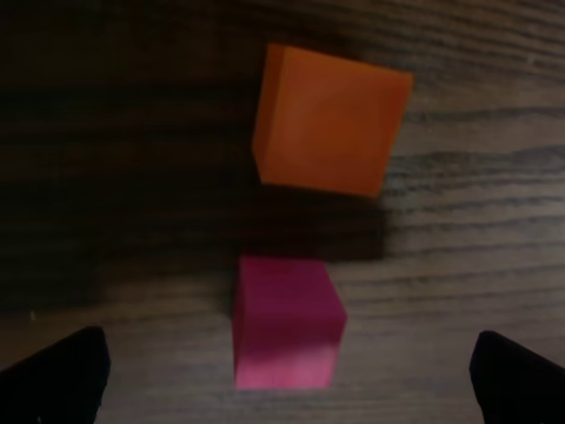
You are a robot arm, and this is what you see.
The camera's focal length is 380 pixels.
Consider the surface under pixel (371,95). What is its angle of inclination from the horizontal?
1 deg
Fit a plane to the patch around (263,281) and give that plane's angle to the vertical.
1 deg
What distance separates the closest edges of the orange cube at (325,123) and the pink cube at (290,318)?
0.030 metres
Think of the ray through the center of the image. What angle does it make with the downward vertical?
26 deg
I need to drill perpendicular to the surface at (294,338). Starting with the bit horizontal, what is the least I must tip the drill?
88 deg
